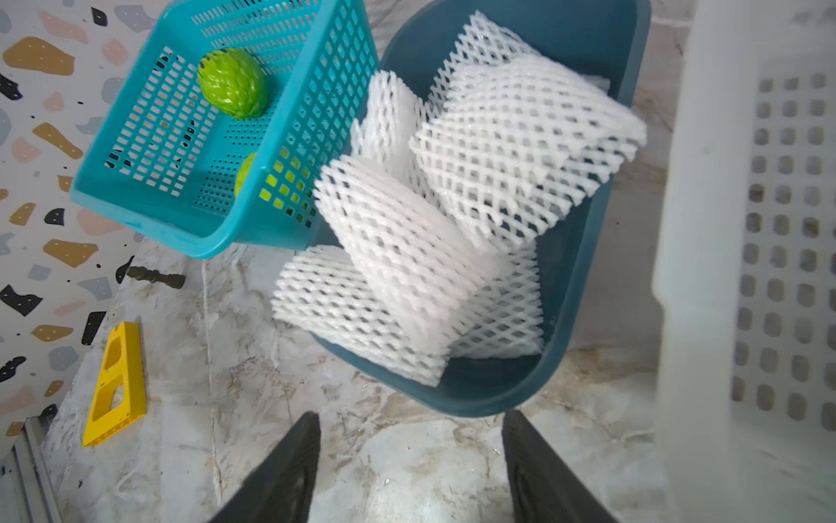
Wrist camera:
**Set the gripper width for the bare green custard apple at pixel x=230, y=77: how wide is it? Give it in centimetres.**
7.1 cm

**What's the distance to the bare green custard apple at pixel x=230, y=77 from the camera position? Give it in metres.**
The camera is 0.341 m from the bare green custard apple at pixel x=230, y=77.

